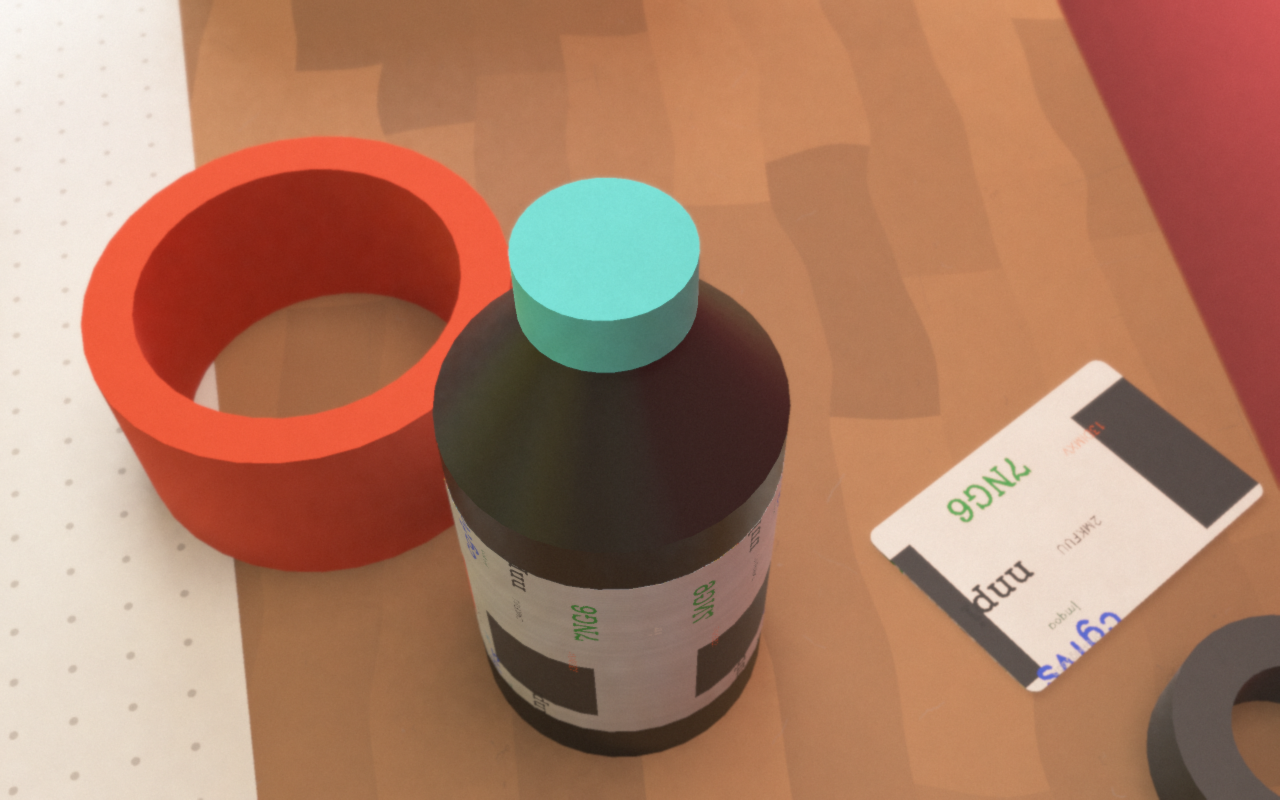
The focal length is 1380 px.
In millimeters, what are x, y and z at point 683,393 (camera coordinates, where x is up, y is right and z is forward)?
(1, 7, 225)

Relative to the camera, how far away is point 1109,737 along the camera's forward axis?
306mm

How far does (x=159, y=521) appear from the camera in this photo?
0.341 m

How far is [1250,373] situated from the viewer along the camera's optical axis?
1.792ft

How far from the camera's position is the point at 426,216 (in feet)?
1.121

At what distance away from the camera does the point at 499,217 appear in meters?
0.399

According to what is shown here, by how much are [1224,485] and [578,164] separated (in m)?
0.200

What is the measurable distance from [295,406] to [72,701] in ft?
0.298

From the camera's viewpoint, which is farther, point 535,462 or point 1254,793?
point 1254,793

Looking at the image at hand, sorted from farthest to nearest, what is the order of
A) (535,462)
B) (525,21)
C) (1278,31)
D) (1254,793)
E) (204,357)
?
1. (1278,31)
2. (525,21)
3. (204,357)
4. (1254,793)
5. (535,462)

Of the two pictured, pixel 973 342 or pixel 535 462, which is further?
pixel 973 342

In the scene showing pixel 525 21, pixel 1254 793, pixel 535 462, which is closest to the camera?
pixel 535 462

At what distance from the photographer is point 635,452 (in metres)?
0.225

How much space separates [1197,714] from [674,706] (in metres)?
0.109

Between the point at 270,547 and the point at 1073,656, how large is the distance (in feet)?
0.615

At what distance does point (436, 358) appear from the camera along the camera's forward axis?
308 mm

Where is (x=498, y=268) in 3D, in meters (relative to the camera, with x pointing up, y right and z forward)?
(0.031, -0.033, 0.324)

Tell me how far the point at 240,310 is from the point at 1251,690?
266 mm

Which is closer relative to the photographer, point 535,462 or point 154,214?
point 535,462

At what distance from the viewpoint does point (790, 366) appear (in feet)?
1.203

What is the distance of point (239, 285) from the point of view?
14.32 inches

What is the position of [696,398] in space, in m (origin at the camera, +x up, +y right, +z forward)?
(0.000, 0.009, 0.227)

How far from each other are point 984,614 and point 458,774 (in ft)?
0.414
